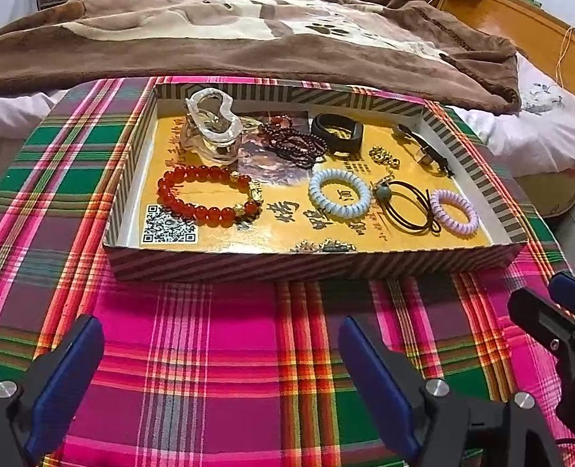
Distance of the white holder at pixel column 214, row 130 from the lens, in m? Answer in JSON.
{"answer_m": 0.282}
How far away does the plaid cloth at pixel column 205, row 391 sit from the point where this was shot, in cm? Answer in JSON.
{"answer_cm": 16.3}
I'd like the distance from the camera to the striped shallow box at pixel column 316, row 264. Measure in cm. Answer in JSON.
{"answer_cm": 20.4}
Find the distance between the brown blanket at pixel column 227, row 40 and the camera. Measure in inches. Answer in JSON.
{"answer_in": 26.5}
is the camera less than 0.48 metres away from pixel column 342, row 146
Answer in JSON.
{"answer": true}
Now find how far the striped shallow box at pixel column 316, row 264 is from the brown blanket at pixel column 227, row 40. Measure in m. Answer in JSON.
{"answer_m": 0.667}
